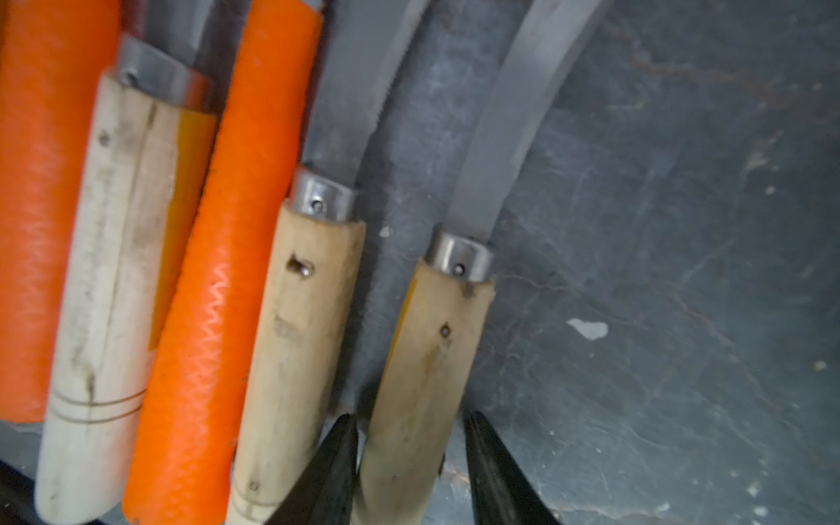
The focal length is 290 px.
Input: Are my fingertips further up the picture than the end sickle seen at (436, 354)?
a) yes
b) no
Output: b
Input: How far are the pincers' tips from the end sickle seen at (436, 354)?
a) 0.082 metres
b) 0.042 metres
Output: b
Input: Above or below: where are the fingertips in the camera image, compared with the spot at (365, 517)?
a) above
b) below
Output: a
